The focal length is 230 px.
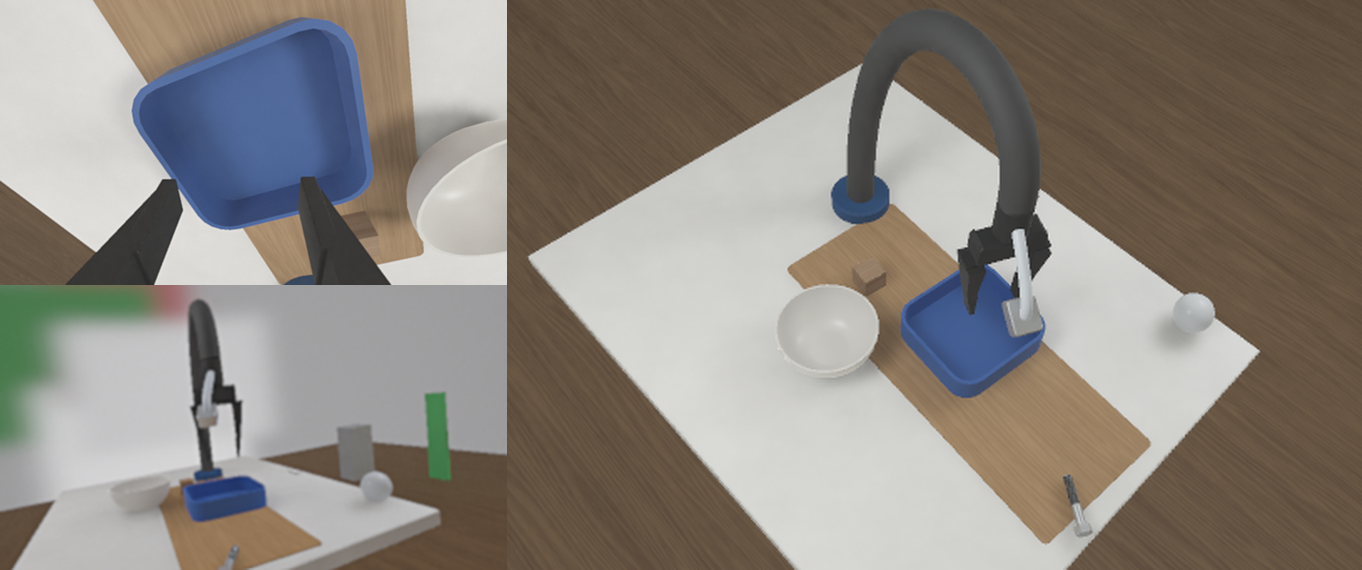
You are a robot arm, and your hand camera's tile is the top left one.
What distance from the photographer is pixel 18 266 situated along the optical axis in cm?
181.7

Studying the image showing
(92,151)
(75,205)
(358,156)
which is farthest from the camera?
(75,205)

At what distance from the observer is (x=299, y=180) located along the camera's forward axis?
0.774 feet

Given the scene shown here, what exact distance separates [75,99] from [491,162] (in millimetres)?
391

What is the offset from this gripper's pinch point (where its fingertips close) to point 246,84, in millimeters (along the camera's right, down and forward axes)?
(1, -72, 77)

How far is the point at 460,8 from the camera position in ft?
0.531

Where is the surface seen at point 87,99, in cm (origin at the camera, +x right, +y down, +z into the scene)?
(-14.6, -3.8, 20.0)

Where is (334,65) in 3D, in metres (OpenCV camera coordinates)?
(0.063, -0.060, 0.177)

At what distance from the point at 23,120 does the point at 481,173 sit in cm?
44.4

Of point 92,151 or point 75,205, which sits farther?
point 75,205

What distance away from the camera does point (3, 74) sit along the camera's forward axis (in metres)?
0.189

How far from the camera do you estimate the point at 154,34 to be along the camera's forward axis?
0.170 metres

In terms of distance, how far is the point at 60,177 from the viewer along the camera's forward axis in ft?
0.803

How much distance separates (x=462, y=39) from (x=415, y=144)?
0.298ft

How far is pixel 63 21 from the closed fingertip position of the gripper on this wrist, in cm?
18.7

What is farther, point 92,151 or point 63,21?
point 92,151

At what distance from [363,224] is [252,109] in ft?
0.576

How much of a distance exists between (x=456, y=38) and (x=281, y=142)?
0.156m

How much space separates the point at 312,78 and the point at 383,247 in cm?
24.9

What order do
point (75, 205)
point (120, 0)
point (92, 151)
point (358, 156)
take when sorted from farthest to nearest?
point (75, 205), point (92, 151), point (358, 156), point (120, 0)

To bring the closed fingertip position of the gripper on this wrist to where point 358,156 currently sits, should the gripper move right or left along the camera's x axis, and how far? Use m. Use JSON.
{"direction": "right", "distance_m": 0.098}

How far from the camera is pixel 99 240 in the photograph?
0.297 m

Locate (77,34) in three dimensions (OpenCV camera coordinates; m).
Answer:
(-0.135, -0.083, 0.173)

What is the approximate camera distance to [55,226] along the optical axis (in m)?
1.572

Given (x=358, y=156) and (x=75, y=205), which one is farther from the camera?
(x=75, y=205)

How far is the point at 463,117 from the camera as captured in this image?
0.204 metres

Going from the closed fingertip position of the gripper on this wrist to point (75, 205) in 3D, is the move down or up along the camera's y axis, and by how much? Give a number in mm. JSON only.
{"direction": "down", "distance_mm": 49}
